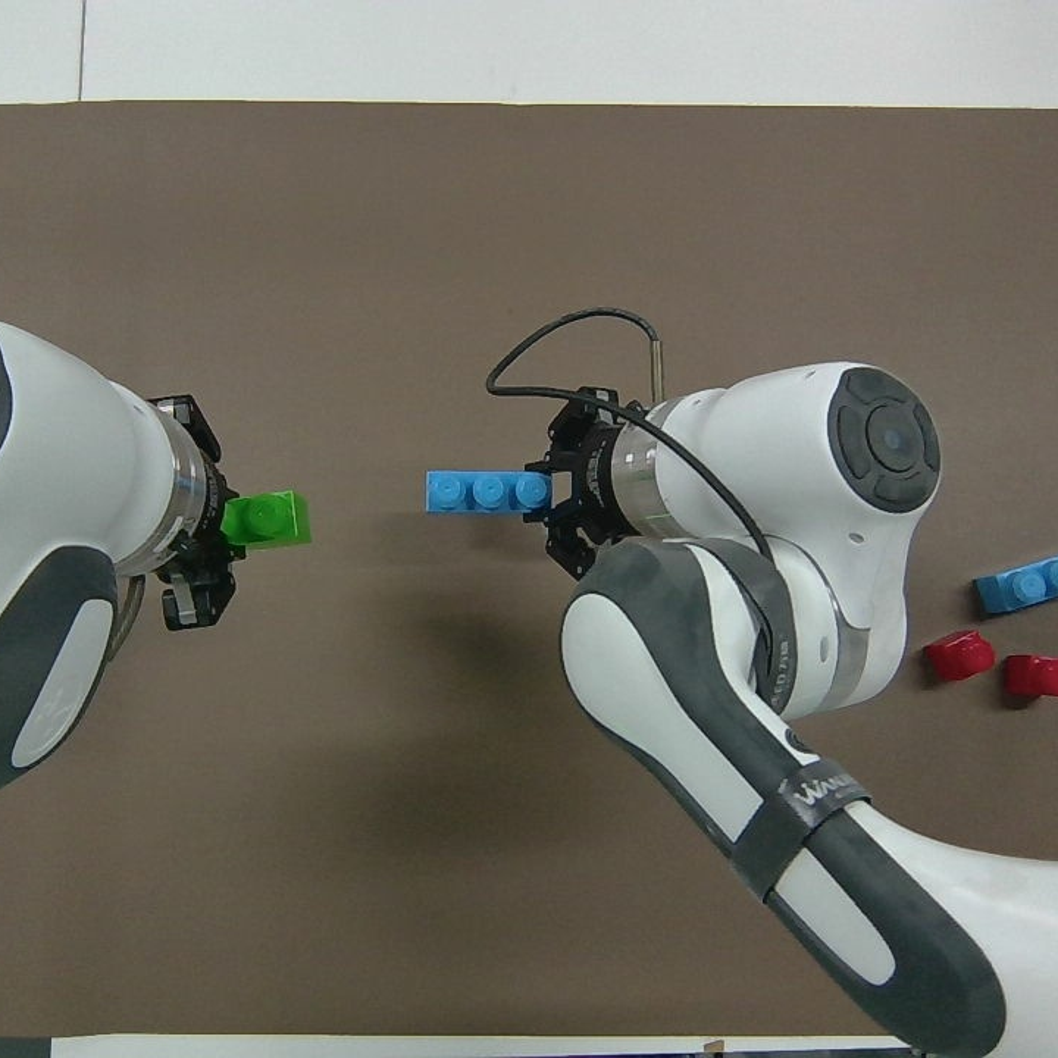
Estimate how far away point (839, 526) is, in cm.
47.0
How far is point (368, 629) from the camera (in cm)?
84.7
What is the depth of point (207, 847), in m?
0.83
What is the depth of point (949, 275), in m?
0.88
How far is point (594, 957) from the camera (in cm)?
81.7
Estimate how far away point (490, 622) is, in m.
0.85
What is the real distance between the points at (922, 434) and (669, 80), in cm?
56.5
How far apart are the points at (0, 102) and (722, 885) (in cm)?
92.8
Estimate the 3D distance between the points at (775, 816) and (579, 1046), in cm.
51.6
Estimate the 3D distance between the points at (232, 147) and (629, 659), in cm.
66.1
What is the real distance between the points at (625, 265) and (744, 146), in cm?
15.2
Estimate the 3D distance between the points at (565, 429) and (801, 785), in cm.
37.7
